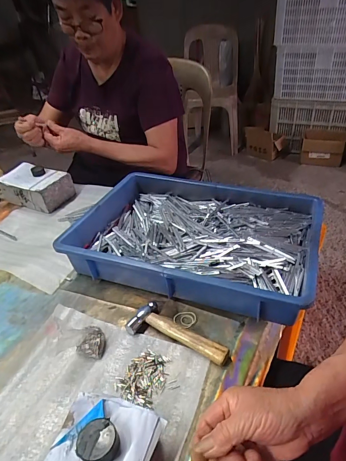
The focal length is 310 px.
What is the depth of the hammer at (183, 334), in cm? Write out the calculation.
Edges: (129, 319), (229, 354)
Actual size parallel to the image plane ≈ 16.0 cm
Size in pixels = √((229 - 129)² + (354 - 319)²) = 106 px
Distance from the camera = focal length × actual size / size in pixels = 310 × 16.0 / 106 = 46.8 cm
